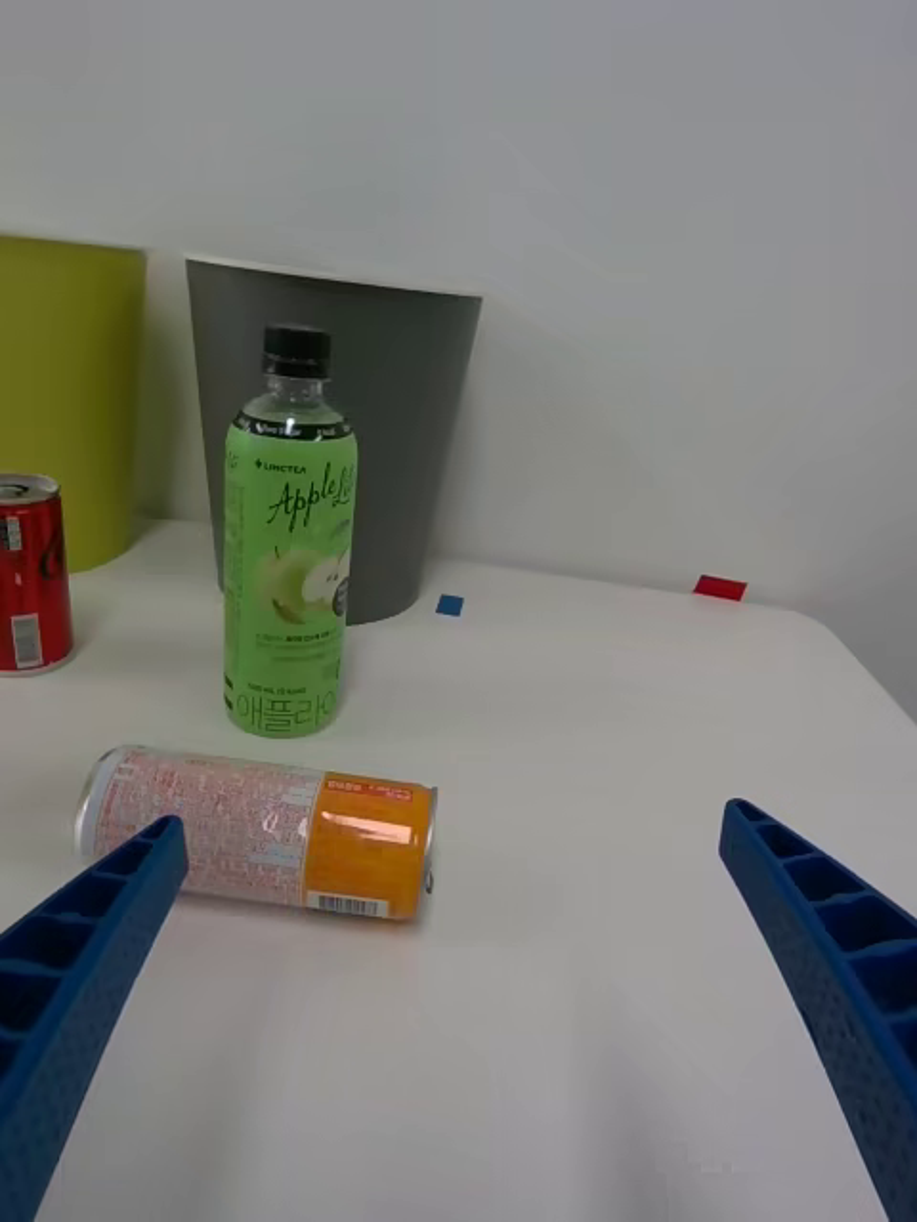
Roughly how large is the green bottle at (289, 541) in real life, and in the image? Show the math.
Actual size ≈ 20.5 cm
Opposite edges: (285, 736), (294, 327)
Size in the image = sqrt((294 - 285)^2 + (736 - 327)^2) = 409 px
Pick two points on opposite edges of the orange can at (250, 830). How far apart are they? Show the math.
Actual size ≈ 13.2 cm
Opposite edges: (80, 806), (430, 856)
Size in the image = sqrt((430 - 80)^2 + (856 - 806)^2) = 354 px
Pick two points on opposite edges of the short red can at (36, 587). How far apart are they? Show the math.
Actual size ≈ 10.9 cm
Opposite edges: (36, 476), (36, 671)
Size in the image = 671 - 476 = 195 px
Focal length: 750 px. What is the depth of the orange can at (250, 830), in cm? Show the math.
Depth = focal length * actual size / size in the image = 750 * 13.2 / 354 = 28.0 cm
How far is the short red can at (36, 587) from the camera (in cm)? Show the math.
Depth = focal length * actual size / size in the image = 750 * 10.9 / 195 = 41.9 cm
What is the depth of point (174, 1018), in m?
0.250
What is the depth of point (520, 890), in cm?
32.4
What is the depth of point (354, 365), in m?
0.444
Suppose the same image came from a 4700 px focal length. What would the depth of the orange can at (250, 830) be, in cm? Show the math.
Depth = focal length * actual size / size in the image = 4700 * 13.2 / 354 = 175.3 cm
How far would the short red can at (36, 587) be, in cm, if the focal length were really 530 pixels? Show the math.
Depth = focal length * actual size / size in the image = 530 * 10.9 / 195 = 29.6 cm
